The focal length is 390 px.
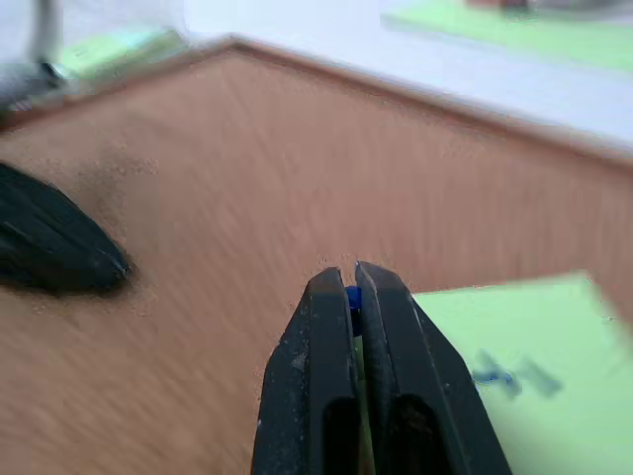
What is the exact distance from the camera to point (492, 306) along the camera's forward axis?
11.7 centimetres

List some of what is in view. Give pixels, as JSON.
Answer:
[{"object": "blue pushpin", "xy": [353, 295]}]

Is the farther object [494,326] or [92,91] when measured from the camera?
[92,91]

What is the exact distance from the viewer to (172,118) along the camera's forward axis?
0.22m

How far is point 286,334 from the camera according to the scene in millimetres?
75

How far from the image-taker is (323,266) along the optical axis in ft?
0.44

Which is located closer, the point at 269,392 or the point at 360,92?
the point at 269,392

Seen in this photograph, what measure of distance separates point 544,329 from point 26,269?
0.16 meters

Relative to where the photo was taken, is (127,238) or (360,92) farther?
(360,92)

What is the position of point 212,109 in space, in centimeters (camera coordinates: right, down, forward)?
(-5.9, -7.6, 22.7)

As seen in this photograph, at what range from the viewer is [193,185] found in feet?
0.57

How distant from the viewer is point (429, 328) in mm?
73

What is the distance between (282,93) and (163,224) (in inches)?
4.88

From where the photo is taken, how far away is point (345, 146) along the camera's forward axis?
0.19m

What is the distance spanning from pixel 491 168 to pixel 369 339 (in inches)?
5.00

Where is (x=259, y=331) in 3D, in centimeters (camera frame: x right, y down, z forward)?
(-1.6, 2.8, 11.8)

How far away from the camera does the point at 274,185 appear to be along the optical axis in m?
0.17

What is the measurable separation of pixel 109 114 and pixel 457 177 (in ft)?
0.66
